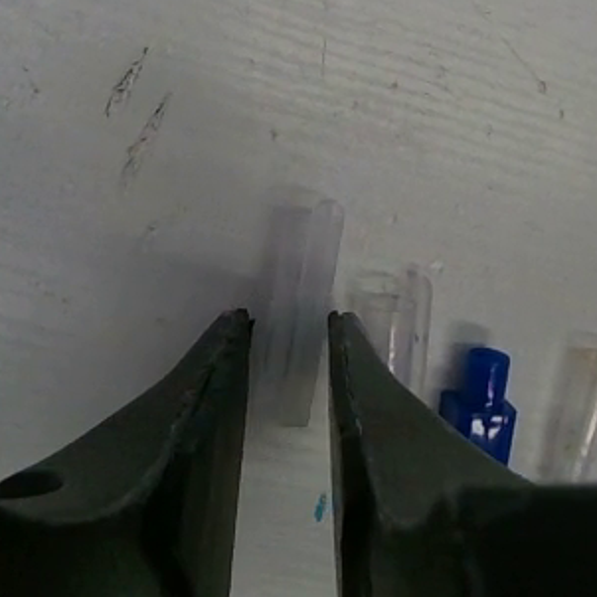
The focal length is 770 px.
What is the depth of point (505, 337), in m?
0.164
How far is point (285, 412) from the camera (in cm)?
15.7
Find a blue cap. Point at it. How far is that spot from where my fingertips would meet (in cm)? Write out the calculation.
Where the fingertips would meet: at (292, 323), depth ~ 14.8 cm
Blue cap: at (487, 366), depth ~ 15.7 cm
Forward = object depth - fingertip depth = 15.7 - 14.8 = 0.9 cm
Right of the fingertips ~ 3.9 cm
Down from the fingertips ~ 1.0 cm
Distance = sqrt(forward**2 + right**2 + down**2) = sqrt(0.9**2 + 3.9**2 + 1.0**2) = 4.1 cm
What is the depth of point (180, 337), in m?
0.150
